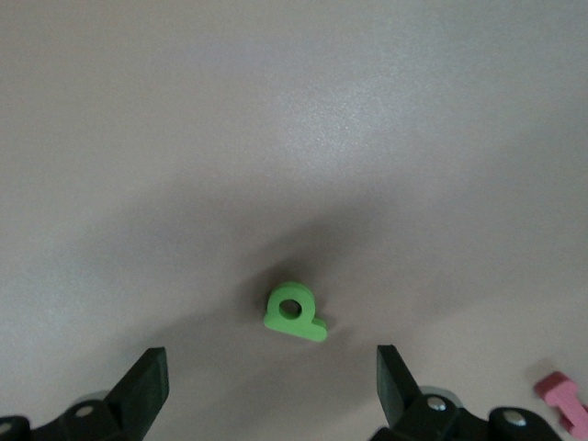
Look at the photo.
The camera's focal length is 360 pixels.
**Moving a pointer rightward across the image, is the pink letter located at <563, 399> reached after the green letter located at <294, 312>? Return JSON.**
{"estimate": "yes"}

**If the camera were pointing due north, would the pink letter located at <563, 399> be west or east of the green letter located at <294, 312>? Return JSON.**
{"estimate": "east"}

